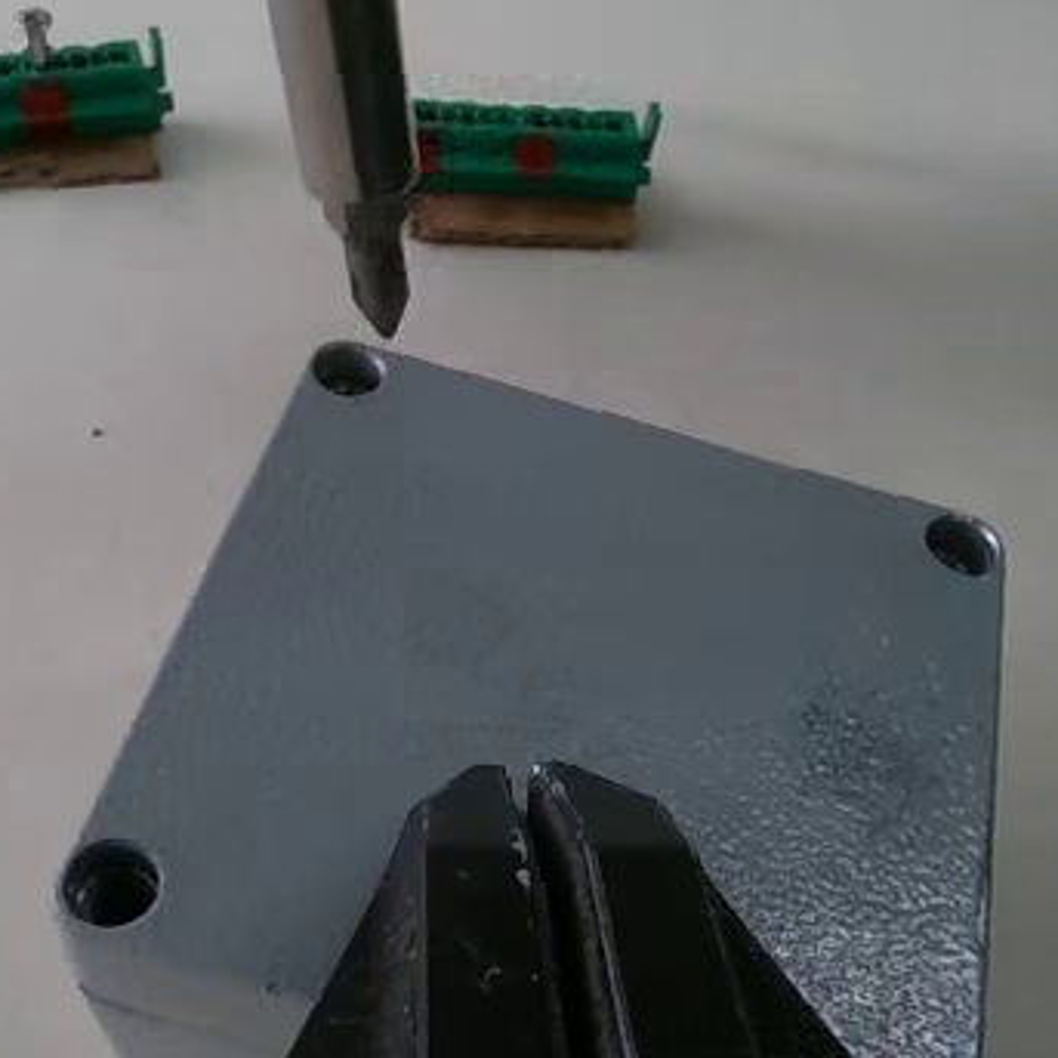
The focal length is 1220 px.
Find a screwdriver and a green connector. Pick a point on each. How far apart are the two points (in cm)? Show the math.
Screwdriver: at (337, 44), depth ≈ 9.3 cm
Green connector: at (476, 146), depth ≈ 22.8 cm
Difference in the image plane ≈ 5.8 cm
Depth difference = 22.8 − 9.3 = 13.5 cm
Distance = √(difference in the image plane² + depth difference²) = √(5.8² + 13.5²) = 14.7 cm
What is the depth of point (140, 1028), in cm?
11.2
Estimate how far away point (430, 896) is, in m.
0.080
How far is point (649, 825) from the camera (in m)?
0.093
